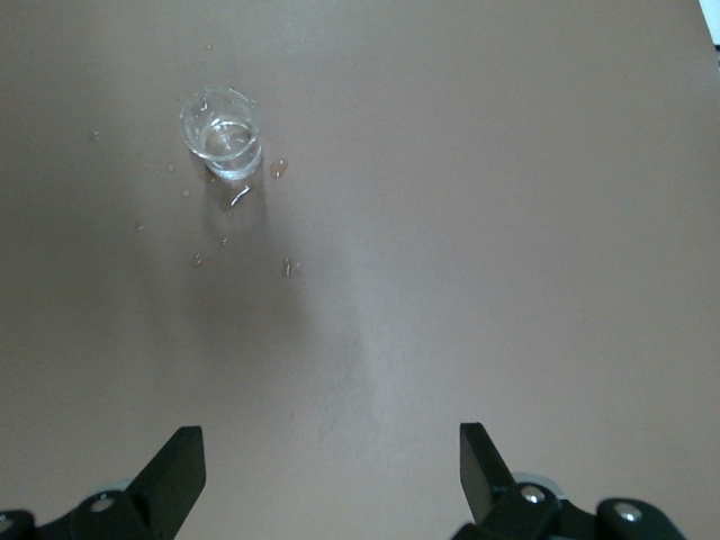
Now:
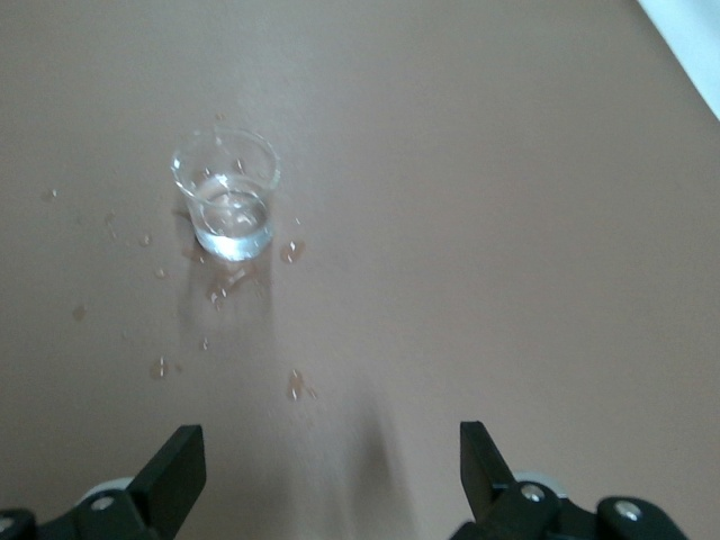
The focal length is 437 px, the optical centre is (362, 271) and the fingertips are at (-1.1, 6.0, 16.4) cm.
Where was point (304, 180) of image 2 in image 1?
[284, 106]
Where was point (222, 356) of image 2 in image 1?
[236, 250]
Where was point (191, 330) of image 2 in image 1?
[213, 233]
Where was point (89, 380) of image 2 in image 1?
[153, 270]
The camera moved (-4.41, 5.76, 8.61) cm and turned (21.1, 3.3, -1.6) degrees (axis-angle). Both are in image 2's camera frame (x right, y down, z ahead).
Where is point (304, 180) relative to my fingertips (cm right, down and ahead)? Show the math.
Same point in image 1: (284, 106)
Lens distortion: small
Without the rotation = (284, 106) rotated by (-21.1, -3.3, 1.6) degrees = (266, 271)
Shift in y = 271 - 180 = 91 px
Pixels from centre = 271 - 271 = 0 px
Depth = (focal length * move down - pixels from centre * move ahead) / shift = (437 * 5.76 - 0 * 8.61) / 91 = (2517.12 - 0) / 91 = 2517.12 / 91 = 27.7 cm
Right of the camera = (x - centre x) * depth / focal length = (304 - 362) * 27.7 / 437 = -3.7 cm
Down from the camera = (y - centre y) * depth / focal length = (180 - 271) * 27.7 / 437 = -5.8 cm
From the fingertips = (right, down, depth) - fingertips = (-3.7, -5.8, 27.7) - (-1.1, 6.0, 16.4) = (-2.6, -11.8, 11.3) cm
If I closed now, would that point be between the fingertips? no
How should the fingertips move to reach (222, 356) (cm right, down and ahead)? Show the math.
Same point in image 1: (236, 250)
Lens distortion: small
Without the rotation = (236, 250) rotated by (-21.1, -3.3, 1.6) degrees = (199, 413)
Shift in y = 413 - 356 = 57 px
Pixels from centre = 413 - 271 = 142 px
Depth = (focal length * move down - pixels from centre * move ahead) / shift = (437 * 5.76 - 142 * 8.61) / 57 = (2517.12 - 1222.62) / 57 = 1294.5 / 57 = 22.7 cm
Right of the camera = (x - centre x) * depth / focal length = (222 - 362) * 22.7 / 437 = -7.3 cm
Down from the camera = (y - centre y) * depth / focal length = (356 - 271) * 22.7 / 437 = 4.4 cm
From the fingertips = (right, down, depth) - fingertips = (-7.3, 4.4, 22.7) - (-1.1, 6.0, 16.4) = (-6.2, -1.6, 6.3) cm
If I closed now, would that point be between the fingertips? no
